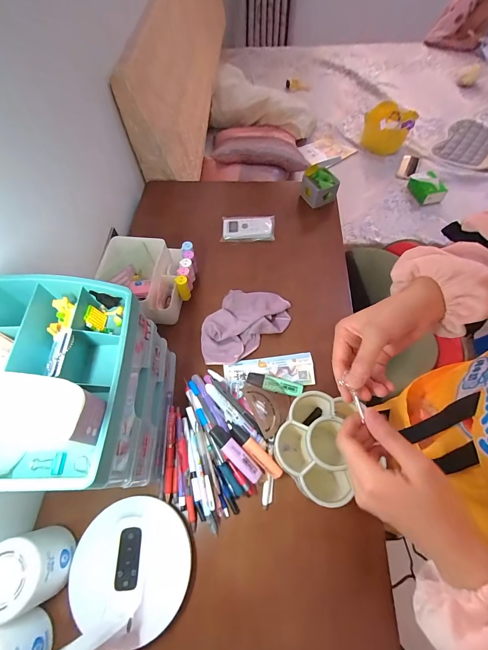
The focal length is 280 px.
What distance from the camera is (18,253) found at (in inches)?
27.89

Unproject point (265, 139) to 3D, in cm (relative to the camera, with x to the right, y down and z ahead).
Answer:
(10.0, -84.3, 129.2)

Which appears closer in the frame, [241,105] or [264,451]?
[264,451]

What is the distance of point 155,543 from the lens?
1.371ft

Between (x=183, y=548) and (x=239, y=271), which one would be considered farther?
(x=239, y=271)

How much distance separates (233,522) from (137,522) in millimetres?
144

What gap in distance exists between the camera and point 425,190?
4.129 ft

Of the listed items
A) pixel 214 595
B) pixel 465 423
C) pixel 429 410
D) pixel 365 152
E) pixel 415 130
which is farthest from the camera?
pixel 415 130

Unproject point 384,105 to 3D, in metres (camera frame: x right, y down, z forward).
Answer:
(0.787, -1.232, 1.593)

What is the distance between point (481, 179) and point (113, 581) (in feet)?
6.185

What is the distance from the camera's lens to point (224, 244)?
2.299ft

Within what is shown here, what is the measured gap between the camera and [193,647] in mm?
375

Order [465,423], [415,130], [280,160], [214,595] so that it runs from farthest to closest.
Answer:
[415,130] → [280,160] → [214,595] → [465,423]

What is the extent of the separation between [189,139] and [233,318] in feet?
3.213

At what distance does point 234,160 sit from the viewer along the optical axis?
3.905 feet

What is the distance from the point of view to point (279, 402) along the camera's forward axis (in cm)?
52.3

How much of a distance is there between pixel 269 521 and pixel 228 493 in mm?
76

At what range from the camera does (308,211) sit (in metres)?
0.794

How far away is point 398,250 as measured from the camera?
0.733m

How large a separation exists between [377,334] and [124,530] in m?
0.451

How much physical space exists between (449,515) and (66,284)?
0.444 meters

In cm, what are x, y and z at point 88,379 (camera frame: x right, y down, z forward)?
(-19.7, 6.9, 35.9)
